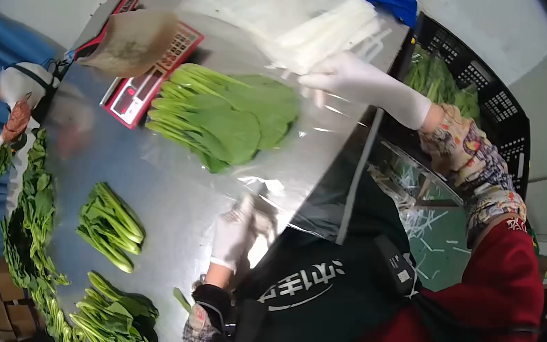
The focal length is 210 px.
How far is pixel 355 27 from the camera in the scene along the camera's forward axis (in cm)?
40.3

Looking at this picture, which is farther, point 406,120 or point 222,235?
point 222,235

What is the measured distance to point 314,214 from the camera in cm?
37.5

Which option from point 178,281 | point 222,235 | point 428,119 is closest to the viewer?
point 428,119

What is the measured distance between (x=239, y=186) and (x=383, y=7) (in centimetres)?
63.2

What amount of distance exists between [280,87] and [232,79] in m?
0.099

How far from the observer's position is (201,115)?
0.389 meters

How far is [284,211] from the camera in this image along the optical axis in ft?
1.267

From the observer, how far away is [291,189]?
39.3 centimetres

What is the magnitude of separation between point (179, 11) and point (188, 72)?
1.278 feet

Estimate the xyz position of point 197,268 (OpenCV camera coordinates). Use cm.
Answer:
(-15.9, 20.6, 39.1)

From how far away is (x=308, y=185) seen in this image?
1.289 feet

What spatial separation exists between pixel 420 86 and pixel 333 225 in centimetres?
54.1

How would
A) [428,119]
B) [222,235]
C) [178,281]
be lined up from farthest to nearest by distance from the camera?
[178,281], [222,235], [428,119]

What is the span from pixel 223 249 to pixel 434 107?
342 mm

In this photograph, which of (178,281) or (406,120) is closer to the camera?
(406,120)

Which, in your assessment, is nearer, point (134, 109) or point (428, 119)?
point (428, 119)

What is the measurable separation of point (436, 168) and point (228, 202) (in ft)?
1.194

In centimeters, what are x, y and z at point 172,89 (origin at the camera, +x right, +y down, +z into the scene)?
(-23.4, -19.1, 42.7)

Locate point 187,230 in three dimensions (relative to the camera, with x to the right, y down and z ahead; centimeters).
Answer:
(-17.6, 12.4, 39.8)

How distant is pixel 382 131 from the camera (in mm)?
618

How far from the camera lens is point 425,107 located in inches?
7.76

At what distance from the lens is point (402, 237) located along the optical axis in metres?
0.358
